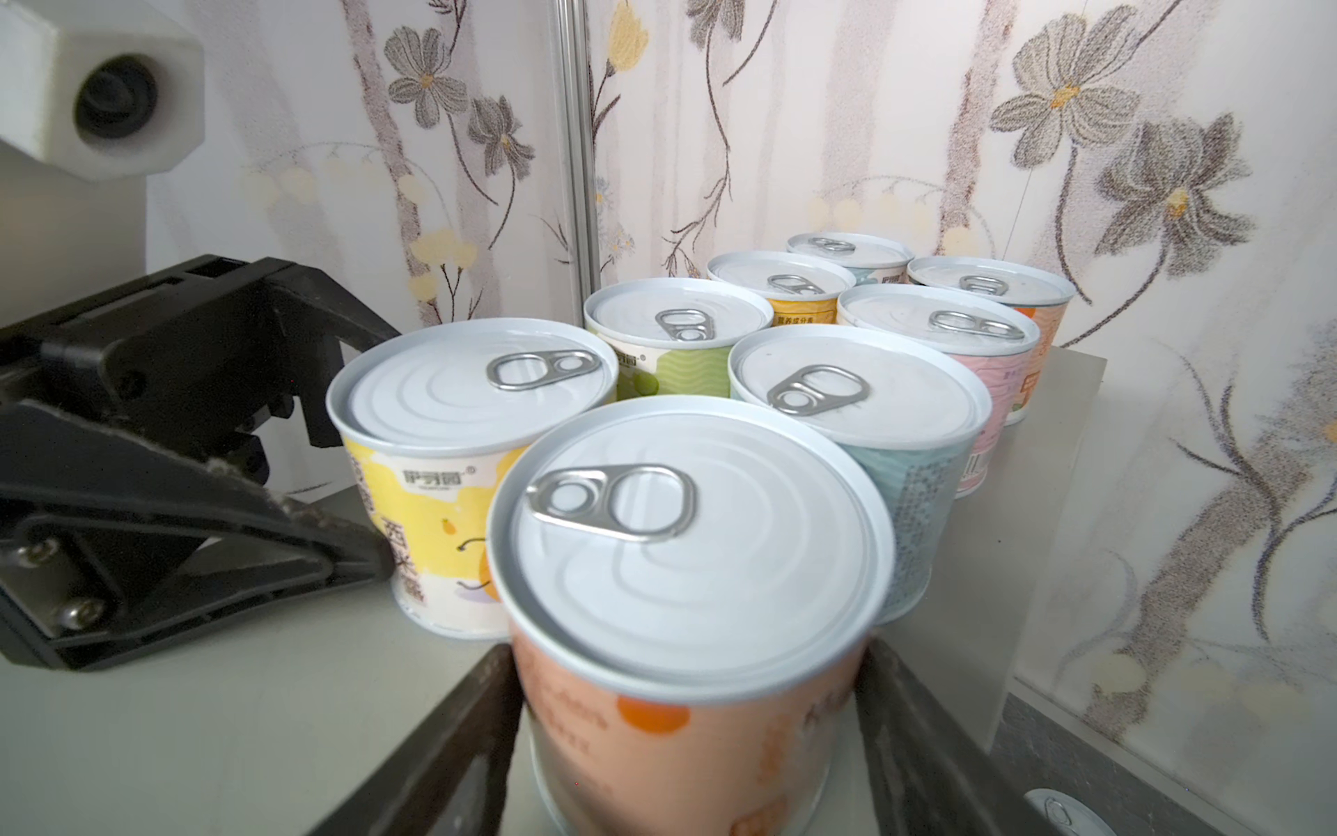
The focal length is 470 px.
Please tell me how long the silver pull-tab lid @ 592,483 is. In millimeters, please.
31 mm.
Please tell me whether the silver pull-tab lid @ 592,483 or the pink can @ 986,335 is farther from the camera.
The pink can.
